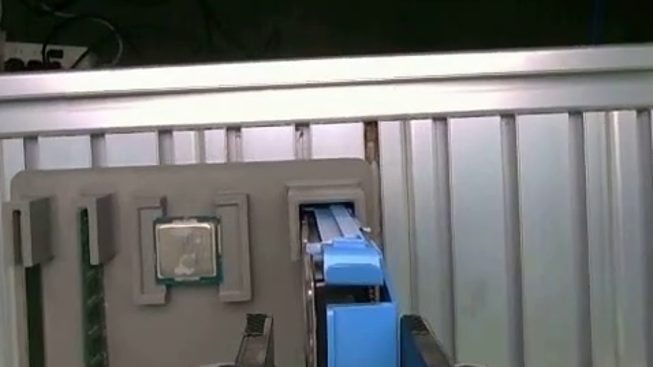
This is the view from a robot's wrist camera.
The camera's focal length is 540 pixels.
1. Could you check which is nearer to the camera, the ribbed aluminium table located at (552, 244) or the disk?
disk
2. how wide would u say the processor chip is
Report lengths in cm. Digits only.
3.5
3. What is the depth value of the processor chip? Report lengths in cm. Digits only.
29.3
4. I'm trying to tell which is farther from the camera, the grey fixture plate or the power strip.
power strip
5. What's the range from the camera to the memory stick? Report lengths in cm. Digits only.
29.1
